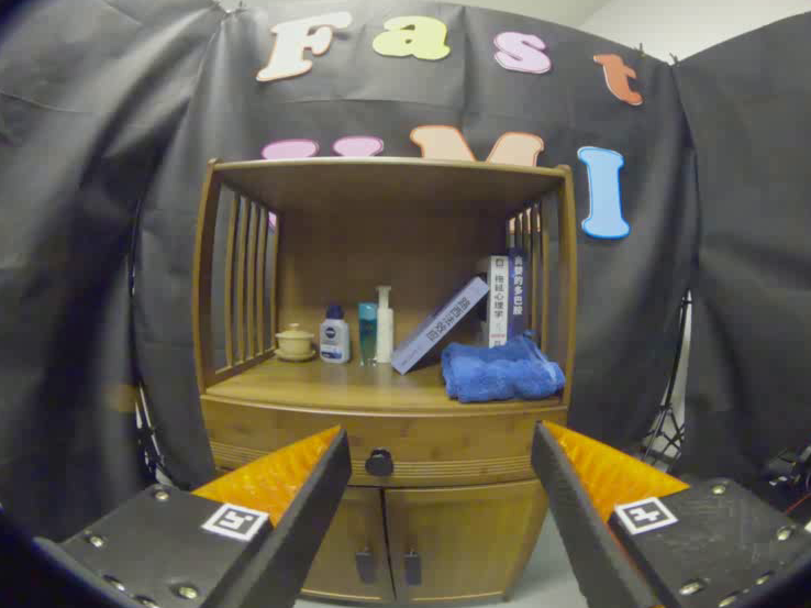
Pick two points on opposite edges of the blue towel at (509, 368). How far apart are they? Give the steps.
Real size ≈ 16.1 cm
Edges: (444, 379), (552, 362)
Size in the image = √((552 - 444)² + (379 - 362)²) = 109 px
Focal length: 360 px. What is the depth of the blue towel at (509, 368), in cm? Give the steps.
Distance from the camera = focal length × real size / size in the image = 360 × 16.1 / 109 = 53.2 cm
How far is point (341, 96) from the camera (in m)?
0.814
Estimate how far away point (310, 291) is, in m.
0.801
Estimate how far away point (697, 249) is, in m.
1.009
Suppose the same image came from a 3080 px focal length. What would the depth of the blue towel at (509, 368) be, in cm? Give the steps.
Distance from the camera = focal length × real size / size in the image = 3080 × 16.1 / 109 = 454.9 cm
